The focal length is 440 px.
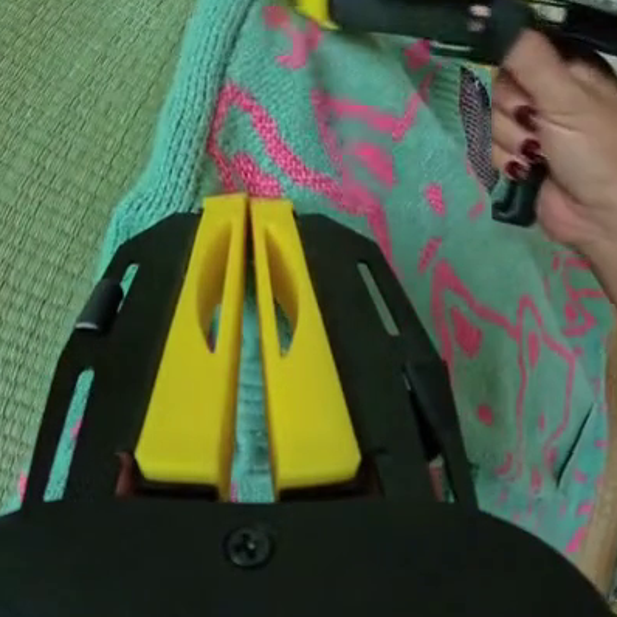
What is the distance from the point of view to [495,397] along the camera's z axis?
1.024 feet

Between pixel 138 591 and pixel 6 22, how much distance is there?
25.0cm

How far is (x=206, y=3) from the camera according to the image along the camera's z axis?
0.197m

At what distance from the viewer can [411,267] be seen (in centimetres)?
26.7

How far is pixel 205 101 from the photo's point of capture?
0.190 m

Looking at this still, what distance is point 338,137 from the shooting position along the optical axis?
0.244 meters

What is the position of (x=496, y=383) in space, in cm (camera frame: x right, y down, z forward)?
(14.0, 5.9, 31.4)

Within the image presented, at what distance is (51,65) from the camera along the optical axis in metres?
0.175

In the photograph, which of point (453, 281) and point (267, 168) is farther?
point (453, 281)

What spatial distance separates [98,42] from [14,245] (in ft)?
0.399

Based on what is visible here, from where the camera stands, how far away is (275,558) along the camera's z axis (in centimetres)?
5.3

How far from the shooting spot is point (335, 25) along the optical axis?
0.761ft

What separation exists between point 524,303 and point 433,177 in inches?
5.43

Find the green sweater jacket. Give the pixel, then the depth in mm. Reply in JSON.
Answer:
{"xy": [368, 160], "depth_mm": 255}

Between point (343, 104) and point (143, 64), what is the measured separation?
125 mm

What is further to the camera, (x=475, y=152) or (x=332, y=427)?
(x=475, y=152)

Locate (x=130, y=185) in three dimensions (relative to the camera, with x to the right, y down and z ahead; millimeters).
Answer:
(-90, -61, 204)

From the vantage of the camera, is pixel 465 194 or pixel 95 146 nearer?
pixel 95 146
